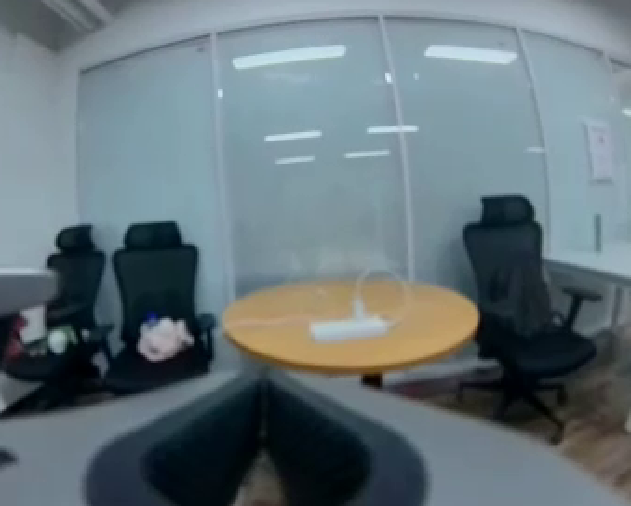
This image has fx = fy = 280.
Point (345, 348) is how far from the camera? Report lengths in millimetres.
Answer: It's about 749 millimetres away.
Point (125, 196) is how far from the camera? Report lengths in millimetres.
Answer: It's about 1539 millimetres away.
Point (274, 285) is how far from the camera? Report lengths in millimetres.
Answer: It's about 1664 millimetres away.
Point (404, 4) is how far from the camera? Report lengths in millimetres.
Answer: It's about 1481 millimetres away.
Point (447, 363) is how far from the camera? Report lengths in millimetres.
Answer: It's about 1706 millimetres away.
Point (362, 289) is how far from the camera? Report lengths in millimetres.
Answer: It's about 1403 millimetres away.
